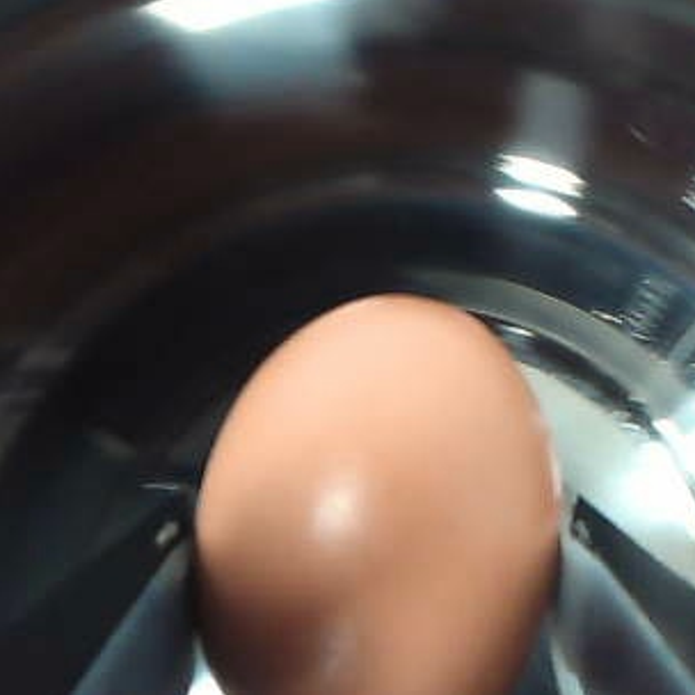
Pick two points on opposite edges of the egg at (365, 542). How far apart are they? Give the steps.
Physical size ~ 3.9 cm
Endpoints: (195, 542), (556, 542)
Apparent size = 556 - 195 = 361 px
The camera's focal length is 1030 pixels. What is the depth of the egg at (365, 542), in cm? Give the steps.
Depth = focal length * physical size / apparent size = 1030 * 3.9 / 361 = 11.1 cm
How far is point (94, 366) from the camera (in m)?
0.22
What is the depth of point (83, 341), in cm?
21.6
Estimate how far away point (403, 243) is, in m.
0.22
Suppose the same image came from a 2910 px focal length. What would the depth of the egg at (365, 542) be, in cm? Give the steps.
Depth = focal length * physical size / apparent size = 2910 * 3.9 / 361 = 31.4 cm
